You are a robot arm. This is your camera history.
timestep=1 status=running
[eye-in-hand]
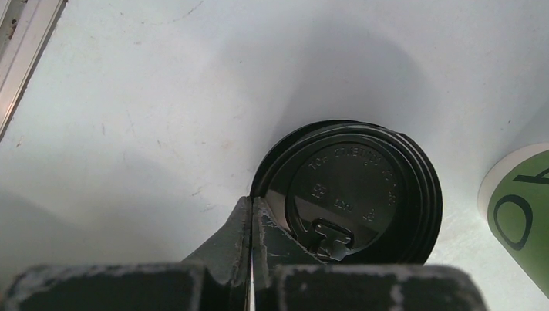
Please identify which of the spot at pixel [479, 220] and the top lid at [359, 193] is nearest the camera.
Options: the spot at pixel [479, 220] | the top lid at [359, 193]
the top lid at [359, 193]
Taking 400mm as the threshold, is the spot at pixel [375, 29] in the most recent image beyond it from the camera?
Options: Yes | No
No
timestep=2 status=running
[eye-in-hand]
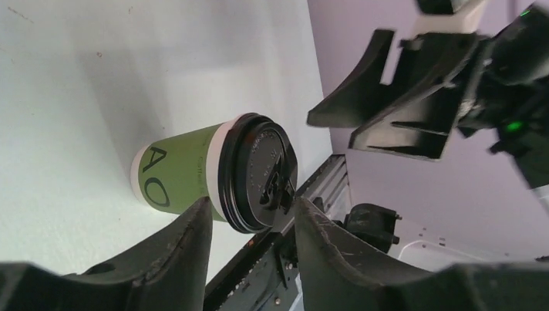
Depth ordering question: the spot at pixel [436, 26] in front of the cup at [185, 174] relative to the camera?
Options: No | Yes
No
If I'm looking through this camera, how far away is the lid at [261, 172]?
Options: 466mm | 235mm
235mm
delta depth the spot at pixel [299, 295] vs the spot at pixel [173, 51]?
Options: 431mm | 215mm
215mm
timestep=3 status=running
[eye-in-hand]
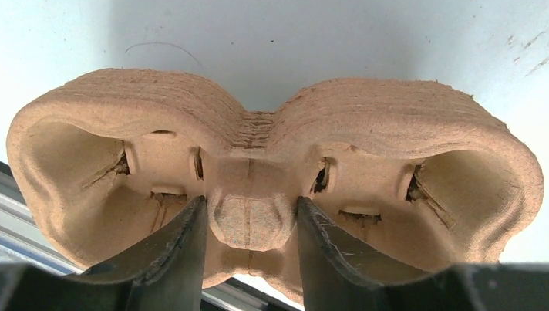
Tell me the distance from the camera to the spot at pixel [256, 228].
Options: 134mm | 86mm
134mm
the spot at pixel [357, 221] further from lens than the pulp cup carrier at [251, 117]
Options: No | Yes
Yes
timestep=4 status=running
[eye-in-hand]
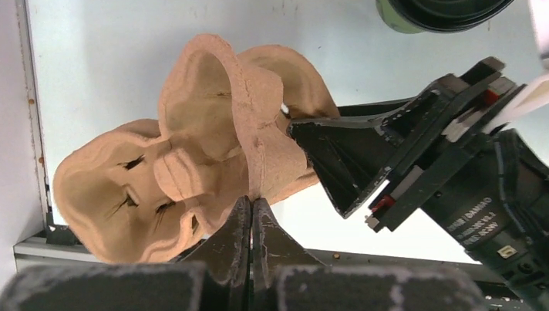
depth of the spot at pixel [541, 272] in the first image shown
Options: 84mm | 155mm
155mm
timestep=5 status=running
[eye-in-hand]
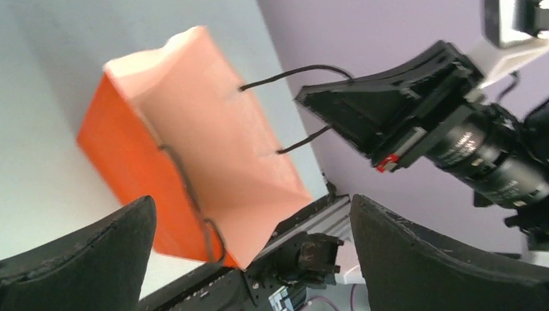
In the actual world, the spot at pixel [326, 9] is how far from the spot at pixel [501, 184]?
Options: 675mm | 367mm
675mm
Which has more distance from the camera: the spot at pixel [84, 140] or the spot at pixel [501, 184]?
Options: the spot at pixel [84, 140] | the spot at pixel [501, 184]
the spot at pixel [84, 140]
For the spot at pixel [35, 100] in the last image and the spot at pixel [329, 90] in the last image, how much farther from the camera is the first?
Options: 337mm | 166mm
166mm
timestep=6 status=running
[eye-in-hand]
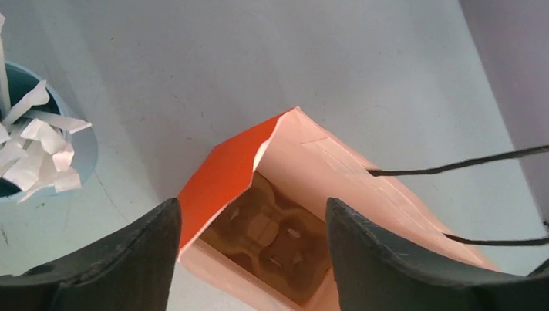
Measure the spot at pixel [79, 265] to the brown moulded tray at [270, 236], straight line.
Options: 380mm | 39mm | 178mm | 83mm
380mm
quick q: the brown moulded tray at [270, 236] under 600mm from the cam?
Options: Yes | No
Yes
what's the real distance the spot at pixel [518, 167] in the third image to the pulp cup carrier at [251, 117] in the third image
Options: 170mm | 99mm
99mm
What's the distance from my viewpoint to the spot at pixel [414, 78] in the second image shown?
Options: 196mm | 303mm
303mm
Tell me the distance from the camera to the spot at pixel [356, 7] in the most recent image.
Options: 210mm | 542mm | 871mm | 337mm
542mm
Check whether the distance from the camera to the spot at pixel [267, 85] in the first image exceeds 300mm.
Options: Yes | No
No
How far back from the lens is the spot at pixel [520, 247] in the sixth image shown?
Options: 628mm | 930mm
628mm
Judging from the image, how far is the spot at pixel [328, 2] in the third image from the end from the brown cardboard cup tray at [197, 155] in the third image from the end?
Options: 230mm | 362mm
230mm
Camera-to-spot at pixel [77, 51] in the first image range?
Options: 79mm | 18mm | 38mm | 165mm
165mm
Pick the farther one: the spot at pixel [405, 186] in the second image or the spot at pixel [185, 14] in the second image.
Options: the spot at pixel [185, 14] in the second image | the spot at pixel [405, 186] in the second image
the spot at pixel [405, 186] in the second image
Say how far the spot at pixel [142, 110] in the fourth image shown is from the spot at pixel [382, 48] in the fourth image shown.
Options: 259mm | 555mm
259mm
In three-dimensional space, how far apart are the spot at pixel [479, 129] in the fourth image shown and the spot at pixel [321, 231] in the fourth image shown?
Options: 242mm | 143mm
242mm
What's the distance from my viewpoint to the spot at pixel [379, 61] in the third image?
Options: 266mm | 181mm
181mm
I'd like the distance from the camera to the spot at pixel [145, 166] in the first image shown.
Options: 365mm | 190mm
190mm
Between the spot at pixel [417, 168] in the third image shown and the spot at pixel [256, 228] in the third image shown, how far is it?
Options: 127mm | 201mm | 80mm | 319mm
80mm
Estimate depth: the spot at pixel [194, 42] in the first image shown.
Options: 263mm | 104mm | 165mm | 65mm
165mm
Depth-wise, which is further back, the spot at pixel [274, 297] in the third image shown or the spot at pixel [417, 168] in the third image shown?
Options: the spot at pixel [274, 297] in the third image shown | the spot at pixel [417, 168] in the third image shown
the spot at pixel [274, 297] in the third image shown
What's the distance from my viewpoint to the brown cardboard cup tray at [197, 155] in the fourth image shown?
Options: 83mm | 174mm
174mm
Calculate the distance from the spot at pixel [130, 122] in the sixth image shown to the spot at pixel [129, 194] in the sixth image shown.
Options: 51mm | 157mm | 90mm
90mm
